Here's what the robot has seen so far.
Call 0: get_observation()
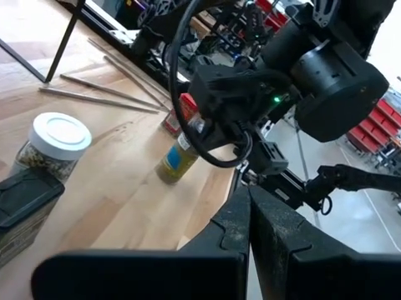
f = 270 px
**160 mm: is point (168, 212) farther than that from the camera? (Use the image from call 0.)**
Yep.

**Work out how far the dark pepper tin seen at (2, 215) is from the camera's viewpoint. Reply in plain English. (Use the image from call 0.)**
Seen from the camera, the dark pepper tin seen at (2, 215) lies at a depth of 184 mm.

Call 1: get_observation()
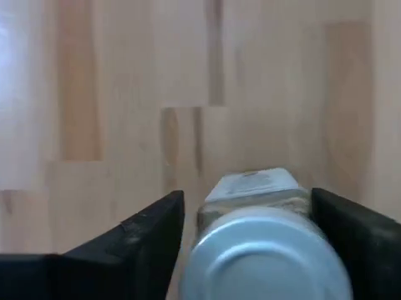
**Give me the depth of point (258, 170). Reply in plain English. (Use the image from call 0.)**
The range from the camera to point (258, 170) is 297 mm.

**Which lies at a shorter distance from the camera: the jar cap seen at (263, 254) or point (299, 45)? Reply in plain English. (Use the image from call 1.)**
Looking at the jar cap seen at (263, 254) and point (299, 45), the camera sits closer to the jar cap seen at (263, 254).

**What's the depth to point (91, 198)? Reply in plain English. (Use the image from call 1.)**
The distance between the lens and point (91, 198) is 196 mm.

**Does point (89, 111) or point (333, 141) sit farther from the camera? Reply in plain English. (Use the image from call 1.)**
Of point (89, 111) and point (333, 141), the one sitting further away is point (89, 111).

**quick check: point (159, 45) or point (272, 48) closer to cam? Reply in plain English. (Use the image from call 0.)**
Comparing point (159, 45) and point (272, 48), the smaller distance from the camera belongs to point (272, 48).

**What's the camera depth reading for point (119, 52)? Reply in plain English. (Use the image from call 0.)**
The camera sees point (119, 52) at a depth of 700 mm.

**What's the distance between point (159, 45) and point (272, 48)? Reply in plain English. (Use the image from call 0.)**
The estimated distance from point (272, 48) to point (159, 45) is 524 mm.

